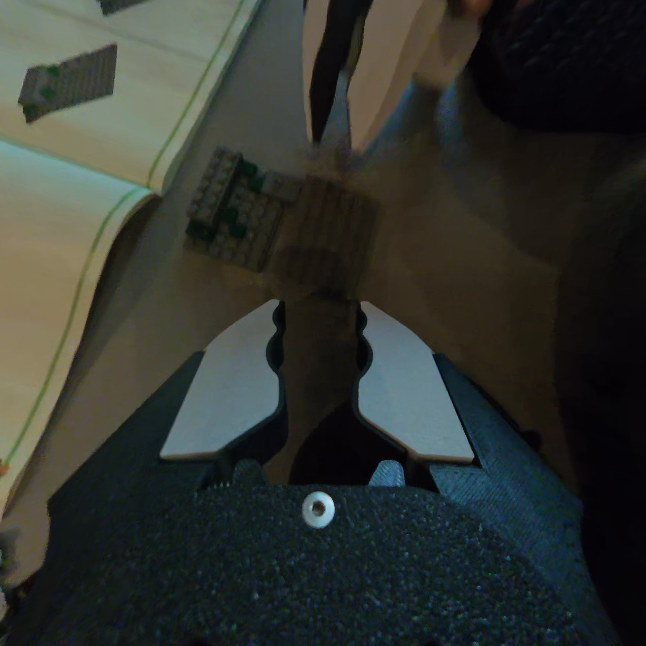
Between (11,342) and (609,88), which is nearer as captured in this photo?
(11,342)

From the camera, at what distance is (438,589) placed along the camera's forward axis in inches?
1.59

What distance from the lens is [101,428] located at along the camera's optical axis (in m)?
0.15

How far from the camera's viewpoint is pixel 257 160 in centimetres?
17.6

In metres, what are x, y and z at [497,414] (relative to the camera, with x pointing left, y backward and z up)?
(-0.047, -0.072, -0.025)

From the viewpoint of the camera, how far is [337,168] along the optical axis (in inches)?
7.01

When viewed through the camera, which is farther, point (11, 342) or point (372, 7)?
point (11, 342)

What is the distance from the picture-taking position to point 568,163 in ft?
0.61

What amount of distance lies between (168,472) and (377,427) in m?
0.05

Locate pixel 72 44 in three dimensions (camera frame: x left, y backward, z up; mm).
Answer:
(166, -179, 184)

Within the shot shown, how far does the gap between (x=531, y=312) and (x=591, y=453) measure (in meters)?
0.09

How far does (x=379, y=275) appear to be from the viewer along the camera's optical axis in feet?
0.55

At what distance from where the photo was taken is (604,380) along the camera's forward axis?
160 millimetres

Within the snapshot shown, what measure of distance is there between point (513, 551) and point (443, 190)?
0.623 ft

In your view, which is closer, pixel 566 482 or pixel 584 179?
pixel 566 482

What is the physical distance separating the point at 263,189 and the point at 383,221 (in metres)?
0.08

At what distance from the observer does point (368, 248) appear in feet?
0.56

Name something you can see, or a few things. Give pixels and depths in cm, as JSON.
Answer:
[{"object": "blurred plate", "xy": [325, 230], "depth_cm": 17.0}, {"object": "build", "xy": [234, 209], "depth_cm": 16.5}, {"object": "open instruction booklet", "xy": [87, 146], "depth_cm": 16.7}]
